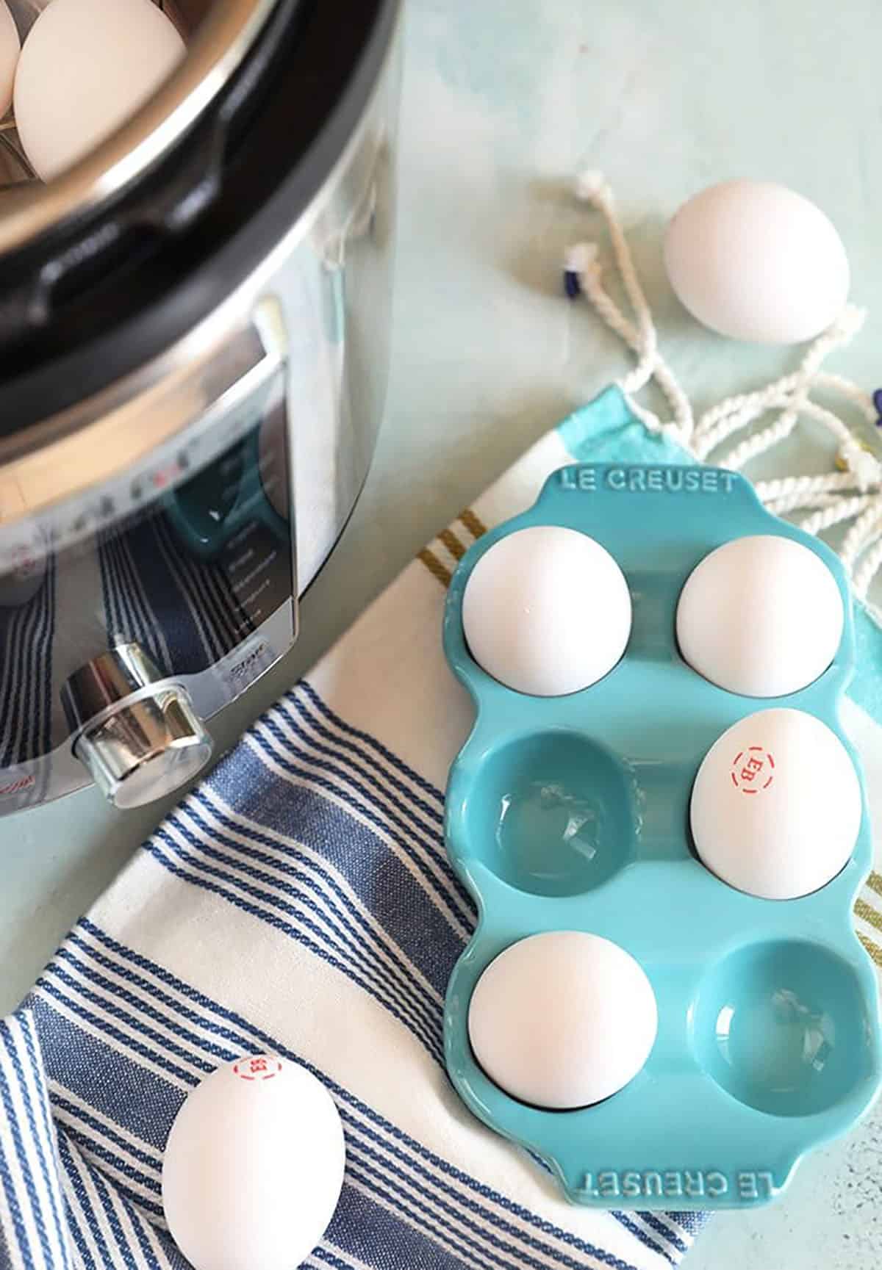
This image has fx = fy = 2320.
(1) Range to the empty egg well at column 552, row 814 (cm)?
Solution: Somewhere near 64.8 centimeters.
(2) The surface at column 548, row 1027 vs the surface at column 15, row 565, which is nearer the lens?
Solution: The surface at column 15, row 565.
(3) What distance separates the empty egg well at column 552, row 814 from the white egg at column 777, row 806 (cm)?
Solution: It comes to 7.7 centimeters.
